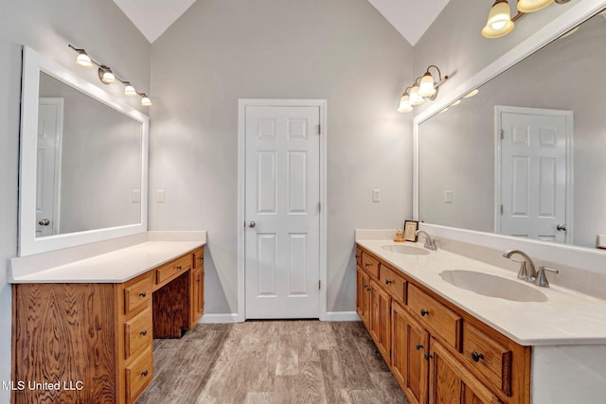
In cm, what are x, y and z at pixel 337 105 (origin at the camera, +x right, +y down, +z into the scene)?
(34, -94, 254)

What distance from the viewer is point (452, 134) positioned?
198 cm

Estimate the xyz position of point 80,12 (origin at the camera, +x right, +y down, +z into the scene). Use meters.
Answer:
(-1.45, -1.24, 1.71)

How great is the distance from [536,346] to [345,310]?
1.96 m

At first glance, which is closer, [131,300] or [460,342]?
[460,342]

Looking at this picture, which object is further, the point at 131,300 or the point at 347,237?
the point at 347,237

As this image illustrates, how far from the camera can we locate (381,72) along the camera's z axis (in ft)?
8.34

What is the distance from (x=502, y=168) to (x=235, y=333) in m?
2.35

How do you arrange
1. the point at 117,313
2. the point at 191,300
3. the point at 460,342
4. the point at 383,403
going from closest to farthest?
the point at 460,342
the point at 117,313
the point at 383,403
the point at 191,300

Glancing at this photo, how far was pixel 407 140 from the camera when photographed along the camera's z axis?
8.43 feet

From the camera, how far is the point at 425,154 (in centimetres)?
236

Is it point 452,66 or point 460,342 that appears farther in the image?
point 452,66

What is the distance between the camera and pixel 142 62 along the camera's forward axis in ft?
7.77

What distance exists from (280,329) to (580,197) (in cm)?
220

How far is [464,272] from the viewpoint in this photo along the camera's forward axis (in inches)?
56.3

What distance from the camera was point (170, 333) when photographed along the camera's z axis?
2199mm

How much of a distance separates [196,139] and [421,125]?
2128mm

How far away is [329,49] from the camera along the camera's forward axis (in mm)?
2525

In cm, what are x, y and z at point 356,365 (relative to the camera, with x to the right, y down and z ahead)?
(38, 116, 185)

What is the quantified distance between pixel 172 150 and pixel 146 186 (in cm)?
42

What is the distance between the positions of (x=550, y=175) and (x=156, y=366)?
8.58 ft

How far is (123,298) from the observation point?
131cm

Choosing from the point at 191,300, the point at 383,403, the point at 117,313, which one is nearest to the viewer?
the point at 117,313
